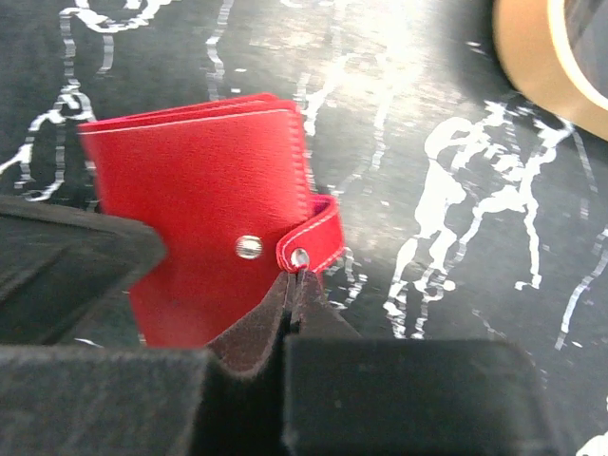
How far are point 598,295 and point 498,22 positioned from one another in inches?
5.51

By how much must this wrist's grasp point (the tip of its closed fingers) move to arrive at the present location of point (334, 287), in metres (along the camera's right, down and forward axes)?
(0.017, 0.007, 0.035)

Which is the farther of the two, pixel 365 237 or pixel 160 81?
pixel 365 237

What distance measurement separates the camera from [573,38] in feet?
0.443

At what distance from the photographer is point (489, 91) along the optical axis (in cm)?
16.5

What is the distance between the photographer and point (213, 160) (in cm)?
14.6

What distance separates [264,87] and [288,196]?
44mm

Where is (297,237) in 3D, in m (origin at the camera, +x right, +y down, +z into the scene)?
(-0.002, 0.004, 0.150)

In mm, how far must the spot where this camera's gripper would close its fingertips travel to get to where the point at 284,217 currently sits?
24

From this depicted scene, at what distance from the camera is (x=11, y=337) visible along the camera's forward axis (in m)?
0.117

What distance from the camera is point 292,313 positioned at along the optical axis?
3.98 inches

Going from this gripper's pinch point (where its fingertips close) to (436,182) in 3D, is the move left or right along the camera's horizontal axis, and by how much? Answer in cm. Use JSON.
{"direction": "right", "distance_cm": 5.9}

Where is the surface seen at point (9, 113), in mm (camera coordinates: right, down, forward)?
(-110, -43, 156)

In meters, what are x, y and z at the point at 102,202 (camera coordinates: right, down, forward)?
(-0.074, -0.009, 0.153)

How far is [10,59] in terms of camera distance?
5.94 inches

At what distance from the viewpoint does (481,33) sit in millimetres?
158

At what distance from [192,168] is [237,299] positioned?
53 millimetres

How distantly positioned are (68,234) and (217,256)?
50 mm

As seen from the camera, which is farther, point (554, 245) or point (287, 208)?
point (554, 245)

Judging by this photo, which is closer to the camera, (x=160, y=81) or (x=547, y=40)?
(x=547, y=40)

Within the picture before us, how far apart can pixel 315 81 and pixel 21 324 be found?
0.415ft

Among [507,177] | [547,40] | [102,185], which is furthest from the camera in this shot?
[507,177]

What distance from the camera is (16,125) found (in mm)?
157

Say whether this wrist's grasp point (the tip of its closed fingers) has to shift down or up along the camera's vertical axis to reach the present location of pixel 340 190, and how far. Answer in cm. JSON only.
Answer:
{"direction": "up", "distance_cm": 3.5}

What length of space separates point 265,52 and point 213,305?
0.324ft

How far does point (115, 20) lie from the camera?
14.9cm

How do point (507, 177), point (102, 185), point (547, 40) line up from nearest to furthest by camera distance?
point (547, 40), point (102, 185), point (507, 177)
